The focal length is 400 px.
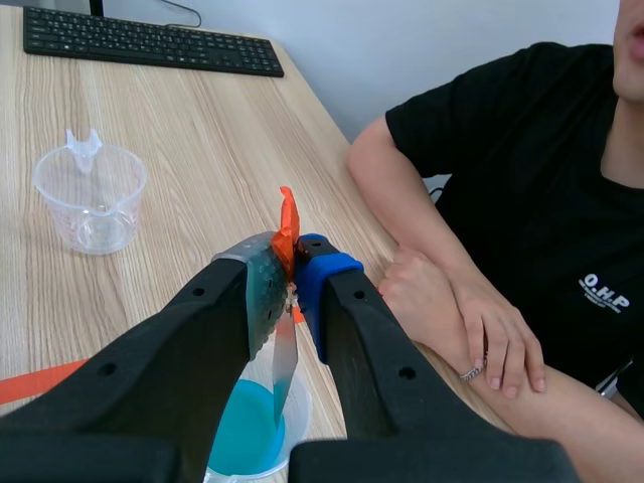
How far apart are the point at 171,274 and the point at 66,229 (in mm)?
107

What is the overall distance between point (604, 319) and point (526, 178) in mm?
197

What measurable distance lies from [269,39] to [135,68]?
0.33 meters

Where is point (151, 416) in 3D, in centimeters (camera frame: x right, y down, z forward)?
(-3.0, 3.0, 6.6)

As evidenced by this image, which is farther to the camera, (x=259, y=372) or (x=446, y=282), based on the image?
(x=446, y=282)

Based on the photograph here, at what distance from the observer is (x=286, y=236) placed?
12.1cm

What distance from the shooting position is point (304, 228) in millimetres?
529

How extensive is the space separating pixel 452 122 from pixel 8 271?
0.54 metres

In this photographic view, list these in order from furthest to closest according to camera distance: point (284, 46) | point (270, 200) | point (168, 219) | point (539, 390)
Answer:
point (284, 46), point (270, 200), point (168, 219), point (539, 390)

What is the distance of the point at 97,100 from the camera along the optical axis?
563 millimetres

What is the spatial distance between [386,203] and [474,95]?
0.601 feet

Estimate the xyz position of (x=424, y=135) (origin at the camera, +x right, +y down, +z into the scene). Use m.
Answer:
(0.135, -0.146, 0.553)

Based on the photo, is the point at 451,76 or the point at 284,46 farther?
the point at 284,46

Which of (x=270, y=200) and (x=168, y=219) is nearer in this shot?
(x=168, y=219)

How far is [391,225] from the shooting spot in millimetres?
550

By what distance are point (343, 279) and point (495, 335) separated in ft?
1.23

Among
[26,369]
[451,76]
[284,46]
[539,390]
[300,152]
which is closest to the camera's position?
[26,369]

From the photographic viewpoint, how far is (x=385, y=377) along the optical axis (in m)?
0.07

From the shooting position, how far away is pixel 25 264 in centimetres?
38.0

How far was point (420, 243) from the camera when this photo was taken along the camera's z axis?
20.38 inches

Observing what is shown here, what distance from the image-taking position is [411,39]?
77.8cm

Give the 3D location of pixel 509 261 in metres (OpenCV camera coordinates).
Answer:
(0.248, 0.030, 0.537)

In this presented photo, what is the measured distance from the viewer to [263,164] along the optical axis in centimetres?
58.8
